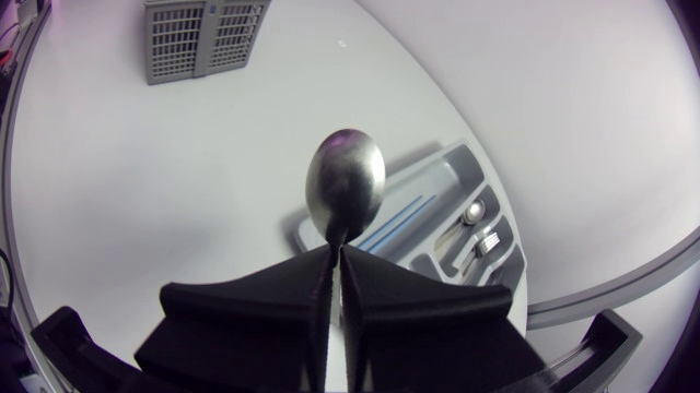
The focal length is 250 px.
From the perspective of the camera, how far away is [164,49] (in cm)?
18.8

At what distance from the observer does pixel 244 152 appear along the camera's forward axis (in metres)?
0.26

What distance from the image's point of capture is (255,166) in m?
0.26

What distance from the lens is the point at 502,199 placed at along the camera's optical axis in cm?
53.7

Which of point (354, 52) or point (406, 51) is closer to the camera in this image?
point (354, 52)

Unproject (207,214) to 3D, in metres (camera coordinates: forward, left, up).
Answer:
(0.209, 0.124, -0.029)

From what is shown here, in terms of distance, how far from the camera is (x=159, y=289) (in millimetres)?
157

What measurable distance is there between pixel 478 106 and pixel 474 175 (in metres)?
0.28

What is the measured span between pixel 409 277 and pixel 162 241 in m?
0.21

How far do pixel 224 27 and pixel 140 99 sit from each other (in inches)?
5.11

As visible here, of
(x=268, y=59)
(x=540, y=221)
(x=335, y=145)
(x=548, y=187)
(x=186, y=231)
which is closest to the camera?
(x=335, y=145)

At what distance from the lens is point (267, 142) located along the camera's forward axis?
0.900 ft

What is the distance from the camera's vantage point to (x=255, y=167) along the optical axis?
25.4 centimetres

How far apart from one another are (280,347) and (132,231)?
0.22 m

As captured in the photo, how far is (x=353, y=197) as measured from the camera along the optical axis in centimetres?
9.8

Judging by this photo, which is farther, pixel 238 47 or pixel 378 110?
pixel 378 110

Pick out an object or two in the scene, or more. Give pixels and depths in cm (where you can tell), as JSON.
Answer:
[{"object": "grey plastic drawer organizer", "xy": [457, 156]}, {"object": "shiny steel spoon", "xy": [346, 180], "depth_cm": 9.6}]

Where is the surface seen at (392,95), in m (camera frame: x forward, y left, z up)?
(0.454, -0.101, 0.172)
